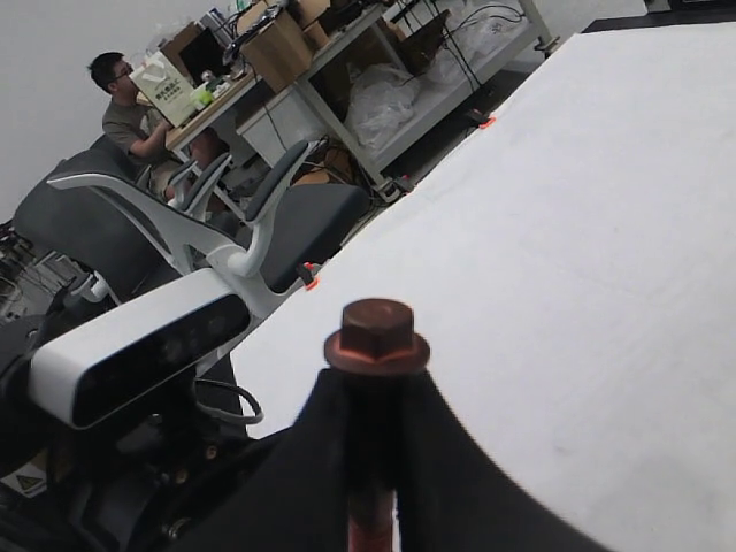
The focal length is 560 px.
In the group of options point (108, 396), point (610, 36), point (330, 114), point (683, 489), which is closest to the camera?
point (108, 396)

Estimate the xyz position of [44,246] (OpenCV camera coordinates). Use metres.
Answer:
(-1.363, -0.012, 2.339)

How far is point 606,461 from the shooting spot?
1.014 feet

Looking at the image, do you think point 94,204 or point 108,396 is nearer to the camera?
point 108,396

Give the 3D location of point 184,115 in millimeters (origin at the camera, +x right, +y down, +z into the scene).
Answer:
(-959, -678, 2856)

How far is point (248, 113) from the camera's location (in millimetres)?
2880

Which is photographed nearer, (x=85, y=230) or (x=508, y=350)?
(x=508, y=350)

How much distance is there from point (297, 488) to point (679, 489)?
272 millimetres

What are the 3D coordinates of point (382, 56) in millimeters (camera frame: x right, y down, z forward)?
(41, -934, 2729)

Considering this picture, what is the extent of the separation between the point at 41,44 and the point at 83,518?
3.773 meters

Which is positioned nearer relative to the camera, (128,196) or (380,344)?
(380,344)

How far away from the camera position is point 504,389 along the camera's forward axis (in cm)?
38.9

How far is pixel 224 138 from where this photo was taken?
333.3cm

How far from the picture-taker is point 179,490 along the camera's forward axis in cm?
19.5

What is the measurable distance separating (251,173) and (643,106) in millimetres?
3346

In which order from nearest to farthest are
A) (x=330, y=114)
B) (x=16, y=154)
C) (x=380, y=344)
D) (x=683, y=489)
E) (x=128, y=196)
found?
(x=380, y=344)
(x=683, y=489)
(x=128, y=196)
(x=330, y=114)
(x=16, y=154)

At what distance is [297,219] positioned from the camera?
5.887 ft

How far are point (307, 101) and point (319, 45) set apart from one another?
223mm

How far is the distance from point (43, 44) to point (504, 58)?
2.644 meters

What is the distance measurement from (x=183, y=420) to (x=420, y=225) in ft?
1.446

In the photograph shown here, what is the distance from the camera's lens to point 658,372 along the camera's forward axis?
1.074ft

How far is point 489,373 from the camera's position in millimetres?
408

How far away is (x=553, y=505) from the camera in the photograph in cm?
31.0
